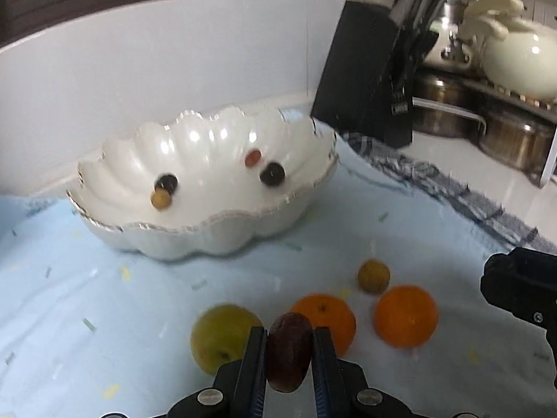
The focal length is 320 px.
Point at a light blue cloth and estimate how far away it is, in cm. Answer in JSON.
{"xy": [75, 331], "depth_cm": 21.7}
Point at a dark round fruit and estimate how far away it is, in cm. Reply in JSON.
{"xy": [273, 174], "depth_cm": 35.1}
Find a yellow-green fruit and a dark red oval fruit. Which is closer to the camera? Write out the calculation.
Yellow-green fruit: at (220, 331), depth ≈ 18.0 cm
Dark red oval fruit: at (291, 333), depth ≈ 11.2 cm
Compare the depths: 11.2 < 18.0
Closer: dark red oval fruit
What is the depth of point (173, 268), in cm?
27.3
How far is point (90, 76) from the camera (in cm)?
30.6
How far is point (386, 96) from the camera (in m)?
0.406
